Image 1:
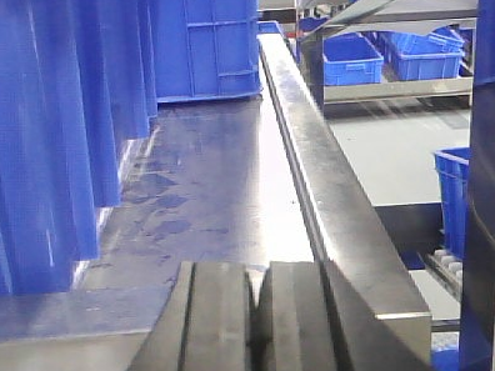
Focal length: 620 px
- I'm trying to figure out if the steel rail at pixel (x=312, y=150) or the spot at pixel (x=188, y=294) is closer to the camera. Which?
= spot at pixel (x=188, y=294)
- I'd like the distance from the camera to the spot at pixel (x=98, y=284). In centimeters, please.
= 31.2
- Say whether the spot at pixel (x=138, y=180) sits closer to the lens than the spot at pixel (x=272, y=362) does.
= No.
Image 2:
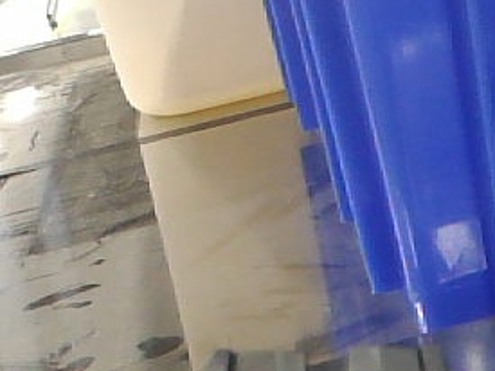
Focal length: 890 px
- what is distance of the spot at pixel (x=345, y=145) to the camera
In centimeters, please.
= 26.9
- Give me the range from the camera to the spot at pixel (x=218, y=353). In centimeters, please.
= 11.3
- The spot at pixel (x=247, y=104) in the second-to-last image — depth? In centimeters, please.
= 61.1
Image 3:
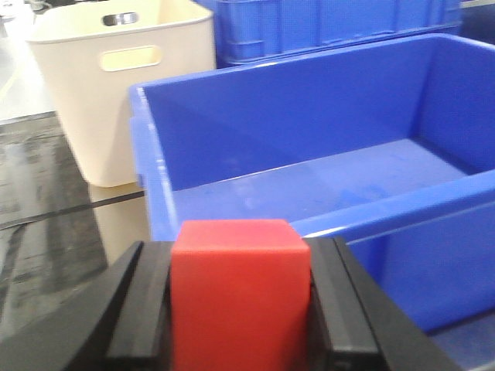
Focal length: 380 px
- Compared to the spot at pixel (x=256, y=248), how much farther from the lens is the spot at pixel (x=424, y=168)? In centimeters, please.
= 47.6
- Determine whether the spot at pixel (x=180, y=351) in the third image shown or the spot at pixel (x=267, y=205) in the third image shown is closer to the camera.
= spot at pixel (x=180, y=351) in the third image shown
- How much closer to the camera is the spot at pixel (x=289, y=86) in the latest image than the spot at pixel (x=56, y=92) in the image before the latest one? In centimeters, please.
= 24.9
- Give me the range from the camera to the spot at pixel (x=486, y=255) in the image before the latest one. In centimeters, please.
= 26.4
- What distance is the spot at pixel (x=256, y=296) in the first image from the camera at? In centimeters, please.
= 10.5
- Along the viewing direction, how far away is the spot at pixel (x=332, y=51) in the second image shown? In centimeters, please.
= 25.5
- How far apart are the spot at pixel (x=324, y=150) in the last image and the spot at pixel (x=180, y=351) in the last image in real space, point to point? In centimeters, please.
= 54.3
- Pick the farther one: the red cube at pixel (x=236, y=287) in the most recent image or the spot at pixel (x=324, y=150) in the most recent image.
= spot at pixel (x=324, y=150) in the most recent image
